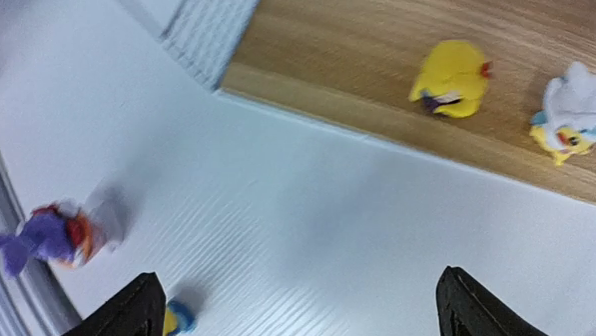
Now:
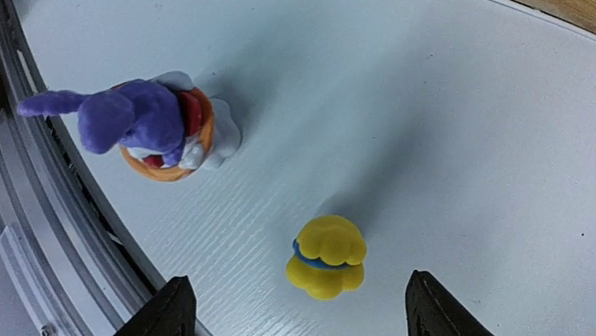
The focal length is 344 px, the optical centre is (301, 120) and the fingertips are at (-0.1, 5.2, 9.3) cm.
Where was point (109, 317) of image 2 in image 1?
out of view
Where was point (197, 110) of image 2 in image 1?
[76, 234]
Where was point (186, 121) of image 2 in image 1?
[70, 241]
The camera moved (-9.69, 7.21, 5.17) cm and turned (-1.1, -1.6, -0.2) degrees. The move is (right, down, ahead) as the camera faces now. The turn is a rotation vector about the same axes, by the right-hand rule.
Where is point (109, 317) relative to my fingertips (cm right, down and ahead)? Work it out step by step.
Match in image 1: out of view, so can't triangulate
Depth by eye ≈ 15.9 cm
Right of the camera ≈ -11.4 cm
Down from the camera ≈ 11.7 cm
From the fingertips = (right, down, depth) - fingertips = (-11.4, 11.7, 15.9) - (-0.1, 5.2, 9.3) = (-11.3, 6.5, 6.6) cm
Between the fingers? no
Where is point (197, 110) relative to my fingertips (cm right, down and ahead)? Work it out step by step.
Match in image 1: (76, 234)
Lens distortion: too large to triangulate
Depth by eye ≈ 13.1 cm
Right of the camera = (x - centre x) × depth / focal length = (197 - 301) × 13.1 / 344 = -4.0 cm
Down from the camera = (y - centre y) × depth / focal length = (110 - 120) × 13.1 / 344 = -0.4 cm
From the fingertips = (right, down, depth) - fingertips = (-4.0, -0.4, 13.1) - (-0.1, 5.2, 9.3) = (-3.9, -5.6, 3.8) cm
Between the fingers? no
